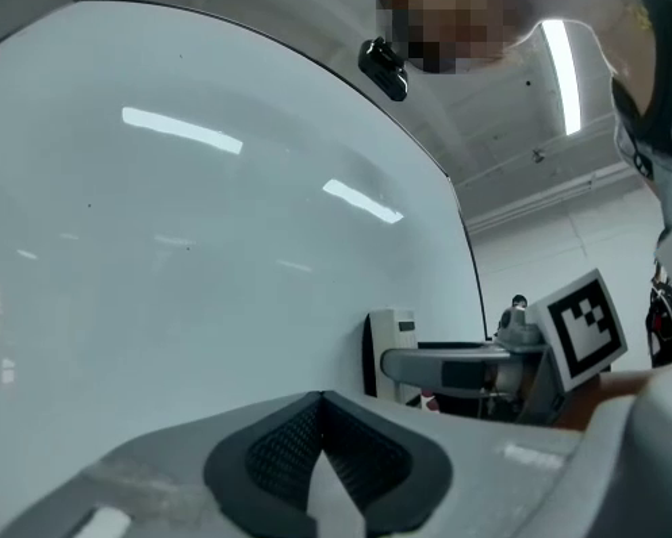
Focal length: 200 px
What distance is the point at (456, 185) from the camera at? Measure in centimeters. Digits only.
313.4

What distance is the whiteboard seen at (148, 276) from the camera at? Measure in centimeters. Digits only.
10.2

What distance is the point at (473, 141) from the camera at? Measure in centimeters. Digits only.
238.0

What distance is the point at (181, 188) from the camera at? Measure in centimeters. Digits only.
13.1

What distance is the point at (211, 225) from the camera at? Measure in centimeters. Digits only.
14.1

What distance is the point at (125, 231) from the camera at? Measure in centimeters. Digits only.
9.6

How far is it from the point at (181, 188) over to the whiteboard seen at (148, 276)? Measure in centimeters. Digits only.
7.5

